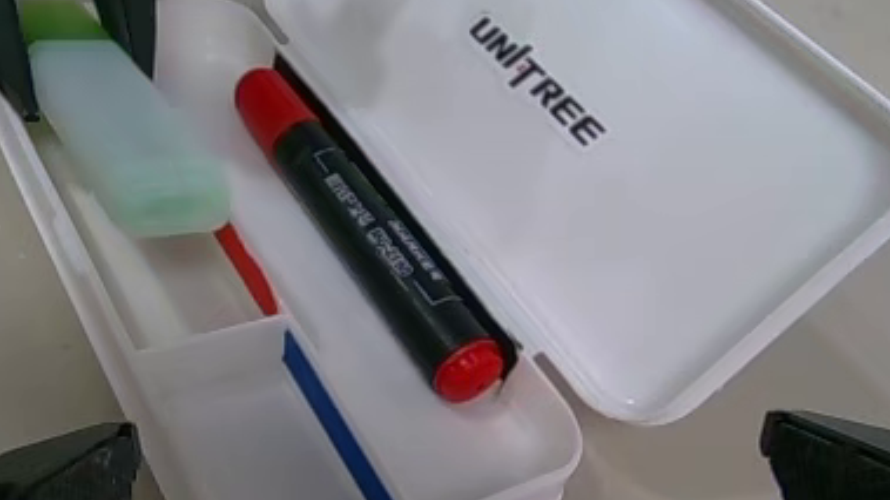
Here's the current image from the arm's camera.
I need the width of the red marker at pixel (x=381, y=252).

1.8 centimetres.

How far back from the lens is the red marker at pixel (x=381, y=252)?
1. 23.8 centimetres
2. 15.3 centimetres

1

